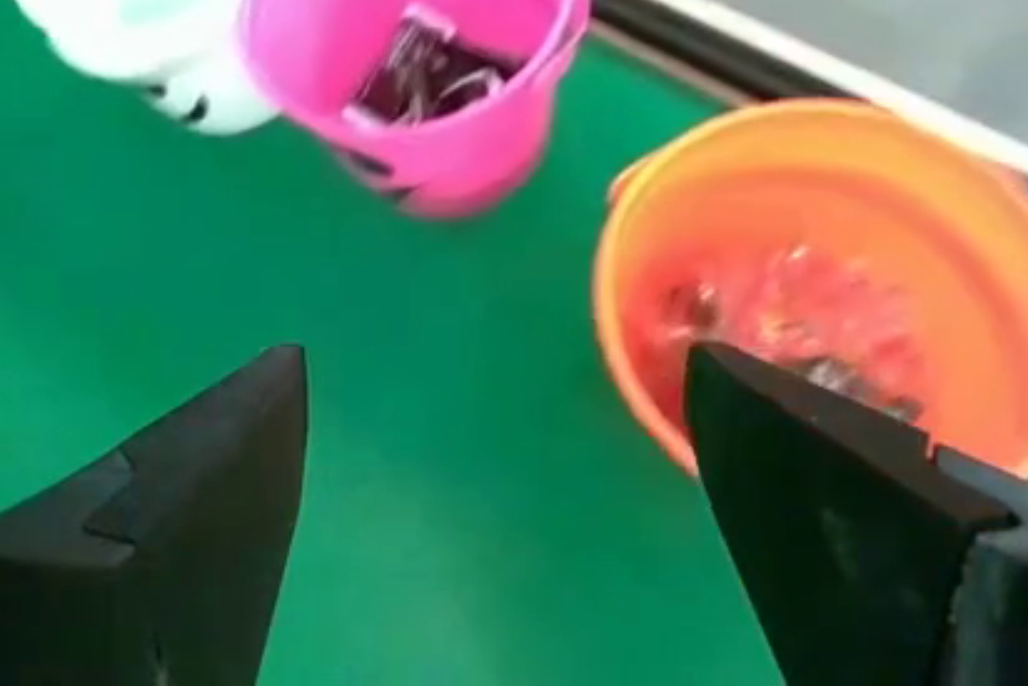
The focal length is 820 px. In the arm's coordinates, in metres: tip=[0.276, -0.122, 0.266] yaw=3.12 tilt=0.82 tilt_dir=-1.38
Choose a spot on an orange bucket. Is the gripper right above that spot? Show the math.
Orange bucket: pixel (844, 298)
Spot straight below the gripper: (603, 546)
Gap right in the picture ≈ 0.107 m
Gap up in the picture ≈ 0.088 m
Picture right, in the arm's axes = (cos(yaw), sin(yaw)) = (cos(3.12), sin(3.12)) = (-1.000, 0.022)
Picture up, in the arm's axes = (-sin(yaw), cos(yaw)) = (-0.022, -1.000)
Move = gap right · picture right + gap up · picture up = 0.107 · (-1.000, 0.022) + 0.088 · (-0.022, -1.000) = (-0.109, -0.086) m
Target = tip + move = (0.276, -0.122) + (-0.109, -0.086) = (0.167, -0.208) m
Length of the move = √((-0.109)² + (-0.086)²) = 0.139 m
Lined up (within 0.02 m)? 0.139 ≥ 0.02, so no
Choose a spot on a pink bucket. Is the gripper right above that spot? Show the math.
Pink bucket: pixel (415, 26)
Spot straight below the gripper: (603, 546)
Gap right in the picture ≈ -0.075 m
Gap up in the picture ≈ 0.262 m
Picture right, in the arm's axes = (cos(yaw), sin(yaw)) = (cos(3.12), sin(3.12)) = (-1.000, 0.022)
Picture up, in the arm's axes = (-sin(yaw), cos(yaw)) = (-0.022, -1.000)
Move = gap right · picture right + gap up · picture up = -0.075 · (-1.000, 0.022) + 0.262 · (-0.022, -1.000) = (0.069, -0.264) m
Target = tip + move = (0.276, -0.122) + (0.069, -0.264) = (0.345, -0.386) m
Length of the move = √(0.069² + (-0.264)²) = 0.273 m
Lined up (within 0.02 m)? 0.273 ≥ 0.02, so no
